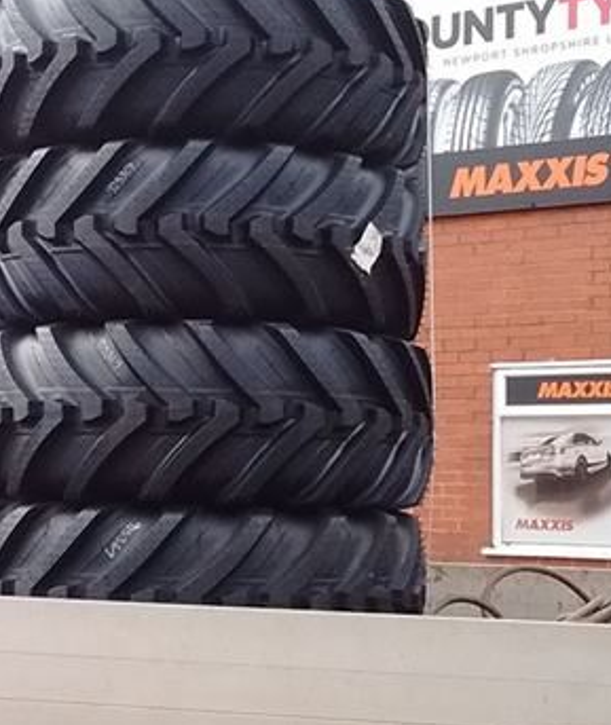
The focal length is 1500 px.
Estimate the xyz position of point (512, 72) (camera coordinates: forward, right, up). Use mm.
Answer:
(10989, 1484, 2077)

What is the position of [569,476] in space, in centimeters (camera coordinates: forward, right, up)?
(1064, 186, -81)

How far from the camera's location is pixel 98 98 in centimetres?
425

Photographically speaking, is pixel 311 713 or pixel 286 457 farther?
pixel 286 457

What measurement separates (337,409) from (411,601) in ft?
2.11

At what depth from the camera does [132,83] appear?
4.24m

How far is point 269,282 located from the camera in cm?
419

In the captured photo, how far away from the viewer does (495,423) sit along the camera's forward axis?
10.9 metres

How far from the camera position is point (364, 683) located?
3321 mm

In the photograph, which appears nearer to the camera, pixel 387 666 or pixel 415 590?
pixel 387 666

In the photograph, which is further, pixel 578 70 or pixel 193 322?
pixel 578 70

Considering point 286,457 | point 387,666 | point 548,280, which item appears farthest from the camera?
point 548,280

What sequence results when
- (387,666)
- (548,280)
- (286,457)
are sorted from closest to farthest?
(387,666), (286,457), (548,280)

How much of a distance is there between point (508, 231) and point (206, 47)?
6866 mm

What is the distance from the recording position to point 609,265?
10499 millimetres

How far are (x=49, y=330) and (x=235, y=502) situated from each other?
28.4 inches

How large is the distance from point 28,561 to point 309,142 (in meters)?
1.46

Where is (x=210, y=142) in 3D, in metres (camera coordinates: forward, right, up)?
(4.25, -0.27, 0.62)

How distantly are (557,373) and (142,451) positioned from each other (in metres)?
6.96

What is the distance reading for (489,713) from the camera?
10.7ft

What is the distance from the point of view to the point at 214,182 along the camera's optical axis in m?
4.17

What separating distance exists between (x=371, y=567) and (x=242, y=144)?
1.26 meters

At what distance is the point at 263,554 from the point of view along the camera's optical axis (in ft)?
13.4
